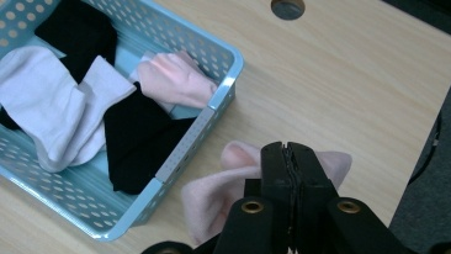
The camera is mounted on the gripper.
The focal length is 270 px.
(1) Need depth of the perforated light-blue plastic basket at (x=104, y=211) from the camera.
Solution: 26.7 cm.
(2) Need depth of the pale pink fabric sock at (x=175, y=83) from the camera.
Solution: 29.7 cm.
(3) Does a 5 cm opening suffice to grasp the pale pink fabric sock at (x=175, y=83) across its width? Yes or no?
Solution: No.
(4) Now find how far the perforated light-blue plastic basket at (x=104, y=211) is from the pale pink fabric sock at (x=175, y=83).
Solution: 15.2 cm.
